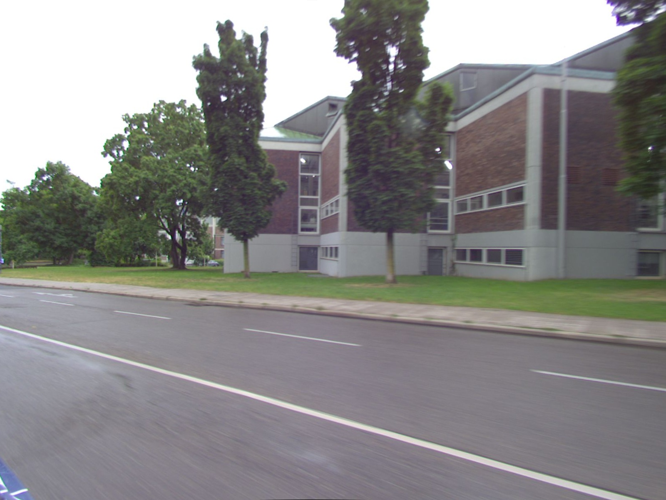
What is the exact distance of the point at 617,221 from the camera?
64.1 feet

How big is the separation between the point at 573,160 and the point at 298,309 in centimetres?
1453

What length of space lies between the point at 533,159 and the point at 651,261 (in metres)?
8.27

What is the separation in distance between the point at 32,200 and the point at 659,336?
2382 inches

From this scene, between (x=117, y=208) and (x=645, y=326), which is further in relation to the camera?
(x=117, y=208)

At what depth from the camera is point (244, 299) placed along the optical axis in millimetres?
15873

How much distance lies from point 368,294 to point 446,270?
38.6ft

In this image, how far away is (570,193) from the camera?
751 inches

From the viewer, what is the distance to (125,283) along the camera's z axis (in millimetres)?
25023

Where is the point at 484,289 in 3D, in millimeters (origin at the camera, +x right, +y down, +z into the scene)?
(5916, 1511, 16557)

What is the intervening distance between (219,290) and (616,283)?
16.4 metres

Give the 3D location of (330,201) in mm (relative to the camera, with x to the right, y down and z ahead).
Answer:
(-205, -3131, 27634)

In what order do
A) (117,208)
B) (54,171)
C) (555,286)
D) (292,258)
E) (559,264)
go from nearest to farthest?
1. (555,286)
2. (559,264)
3. (292,258)
4. (117,208)
5. (54,171)

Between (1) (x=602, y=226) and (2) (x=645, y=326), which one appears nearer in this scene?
(2) (x=645, y=326)

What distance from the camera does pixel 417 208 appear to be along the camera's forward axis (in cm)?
1882

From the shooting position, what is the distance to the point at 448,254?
25605 millimetres

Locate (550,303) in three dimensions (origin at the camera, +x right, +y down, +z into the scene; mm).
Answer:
(6230, 1502, 12215)

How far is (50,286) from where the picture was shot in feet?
86.5

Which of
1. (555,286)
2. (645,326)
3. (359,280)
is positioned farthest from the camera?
(359,280)

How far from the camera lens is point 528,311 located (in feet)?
36.9

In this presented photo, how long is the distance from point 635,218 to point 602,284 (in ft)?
16.7

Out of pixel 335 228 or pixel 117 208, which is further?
pixel 117 208

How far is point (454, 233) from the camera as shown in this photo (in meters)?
25.8
